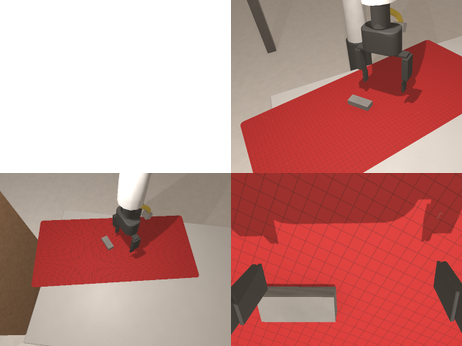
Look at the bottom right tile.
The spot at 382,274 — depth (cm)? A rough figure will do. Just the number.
19
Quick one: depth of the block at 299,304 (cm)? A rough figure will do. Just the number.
19
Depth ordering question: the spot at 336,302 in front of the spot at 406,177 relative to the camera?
no
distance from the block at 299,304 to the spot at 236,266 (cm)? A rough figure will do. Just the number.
6
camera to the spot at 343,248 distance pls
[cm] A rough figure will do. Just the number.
18
